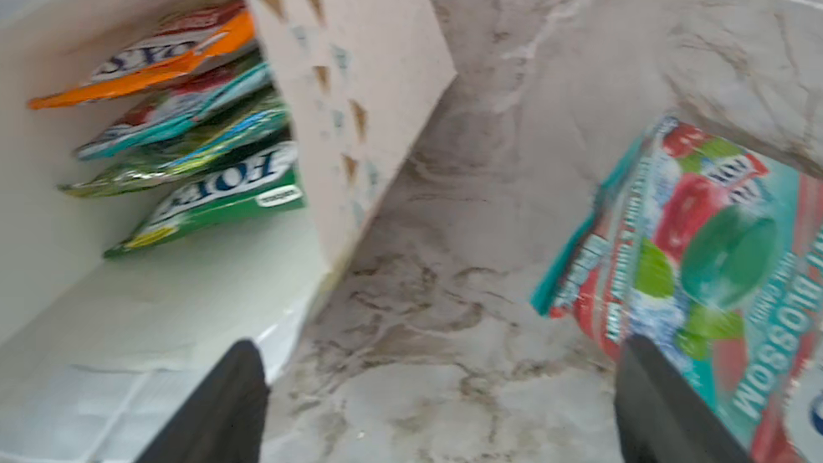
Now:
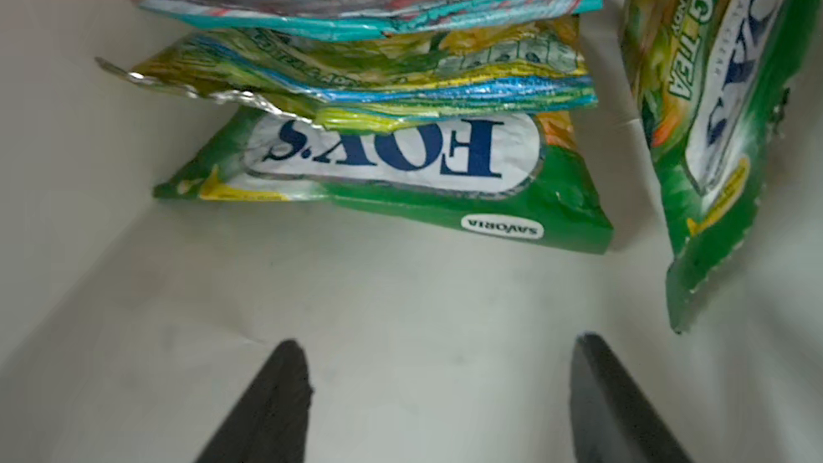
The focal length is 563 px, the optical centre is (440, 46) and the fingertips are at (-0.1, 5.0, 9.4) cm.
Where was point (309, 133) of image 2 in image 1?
[181, 195]
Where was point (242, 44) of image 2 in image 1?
[134, 158]
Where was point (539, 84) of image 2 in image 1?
[266, 112]
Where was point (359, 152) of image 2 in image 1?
[205, 191]
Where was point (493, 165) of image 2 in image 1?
[272, 168]
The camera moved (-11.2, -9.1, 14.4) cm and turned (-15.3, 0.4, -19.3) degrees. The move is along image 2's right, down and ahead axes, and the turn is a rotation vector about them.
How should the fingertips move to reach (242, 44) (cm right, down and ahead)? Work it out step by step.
Match in image 1: (134, 158)
Lens distortion: small, but non-square pixels can throw off triangulation
Depth ~ 18.6 cm
Right of the camera = (x - centre x) * depth / focal length = (242 - 440) * 18.6 / 563 = -6.5 cm
Down from the camera = (y - centre y) * depth / focal length = (44 - 46) * 18.6 / 563 = -0.1 cm
Offset = (right, down, depth) - fingertips = (-6.5, -0.1, 18.6) - (-0.1, 5.0, 9.4) = (-6.4, -5.1, 9.2) cm
Between the fingers? no
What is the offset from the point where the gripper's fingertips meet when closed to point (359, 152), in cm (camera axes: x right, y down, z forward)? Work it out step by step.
Match in image 1: (205, 191)
Lens distortion: small
Without the rotation = (205, 191) rotated by (15.3, -0.4, 19.3) degrees = (194, -44)
Disparity in y = -44 - 152 = -196 px
Pixels from centre = -44 - 46 = -90 px
Depth = (focal length * move down - pixels from centre * move ahead) / disparity = (563 * (-9.1) - (-90) * 14.4) / (-196) = (-5123.3 - (-1296)) / (-196) = -3827.3 / (-196) = 19.5 cm
Right of the camera ~ -2.8 cm
Down from the camera ~ 3.4 cm
Offset = (right, down, depth) - fingertips = (-2.8, 3.4, 19.5) - (-0.1, 5.0, 9.4) = (-2.7, -1.6, 10.1) cm
Between the fingers? no
